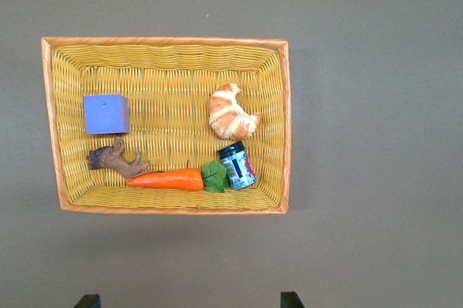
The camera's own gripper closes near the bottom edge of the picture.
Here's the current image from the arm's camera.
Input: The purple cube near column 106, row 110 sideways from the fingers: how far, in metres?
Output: left by 0.159
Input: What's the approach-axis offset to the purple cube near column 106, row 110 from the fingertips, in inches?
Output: 13.8
